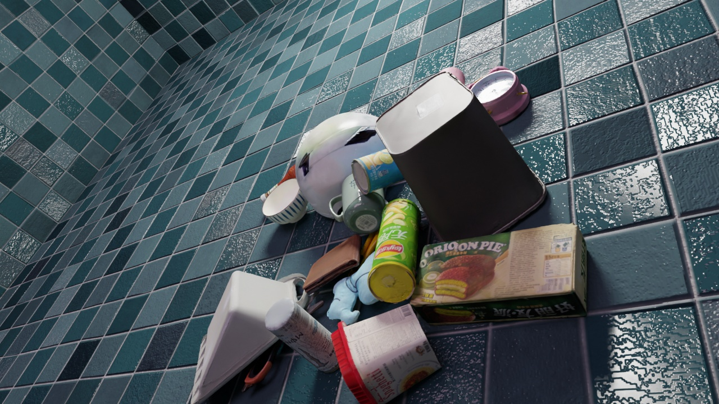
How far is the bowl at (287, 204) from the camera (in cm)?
122.6
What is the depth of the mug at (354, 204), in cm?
101.1
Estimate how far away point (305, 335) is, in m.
0.794
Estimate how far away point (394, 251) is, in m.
0.810
